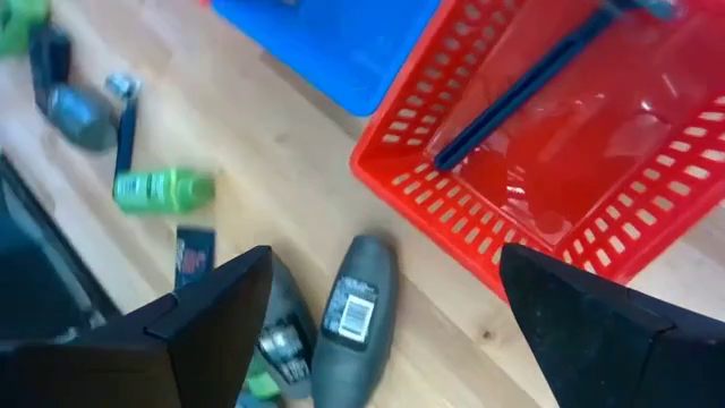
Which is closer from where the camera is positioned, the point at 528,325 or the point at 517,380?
the point at 528,325

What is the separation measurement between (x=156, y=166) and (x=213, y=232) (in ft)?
0.281

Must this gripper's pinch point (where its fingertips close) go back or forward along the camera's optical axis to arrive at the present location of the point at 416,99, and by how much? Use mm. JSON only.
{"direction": "forward", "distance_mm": 59}

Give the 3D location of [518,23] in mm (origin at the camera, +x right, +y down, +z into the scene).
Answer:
(74, -86, 173)

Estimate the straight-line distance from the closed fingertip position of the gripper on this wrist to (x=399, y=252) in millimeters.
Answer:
118

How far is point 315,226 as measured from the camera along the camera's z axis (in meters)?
0.252

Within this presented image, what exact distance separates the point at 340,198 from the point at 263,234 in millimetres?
75

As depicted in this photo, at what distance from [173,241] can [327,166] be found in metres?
0.181

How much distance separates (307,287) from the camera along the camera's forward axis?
26.4 cm

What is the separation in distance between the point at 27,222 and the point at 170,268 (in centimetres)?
25.3

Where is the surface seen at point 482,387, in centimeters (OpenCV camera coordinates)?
(7.0, 10.8, 21.5)

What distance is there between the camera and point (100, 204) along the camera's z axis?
0.375m

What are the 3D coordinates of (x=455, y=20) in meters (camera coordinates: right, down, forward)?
(0.037, -0.073, 0.145)

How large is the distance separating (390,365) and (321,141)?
15.4 centimetres

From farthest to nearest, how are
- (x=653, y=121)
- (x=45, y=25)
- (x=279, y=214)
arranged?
(x=45, y=25), (x=279, y=214), (x=653, y=121)

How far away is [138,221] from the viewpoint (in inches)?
13.74

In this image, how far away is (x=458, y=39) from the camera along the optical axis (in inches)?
6.12

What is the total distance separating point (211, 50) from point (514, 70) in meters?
0.215

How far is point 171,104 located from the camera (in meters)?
0.302

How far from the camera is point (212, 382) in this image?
0.233 ft

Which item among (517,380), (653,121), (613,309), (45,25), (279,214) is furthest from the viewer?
(45,25)

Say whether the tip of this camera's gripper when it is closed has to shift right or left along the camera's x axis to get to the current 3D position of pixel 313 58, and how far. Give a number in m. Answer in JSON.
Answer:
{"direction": "left", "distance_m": 0.036}

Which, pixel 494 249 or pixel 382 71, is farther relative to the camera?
pixel 382 71

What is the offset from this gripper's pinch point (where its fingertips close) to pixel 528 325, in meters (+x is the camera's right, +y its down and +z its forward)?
(0.032, 0.012, -0.016)

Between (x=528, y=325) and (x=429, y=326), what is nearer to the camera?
(x=528, y=325)

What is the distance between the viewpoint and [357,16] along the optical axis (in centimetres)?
20.9

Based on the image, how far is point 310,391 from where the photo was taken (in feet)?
0.749
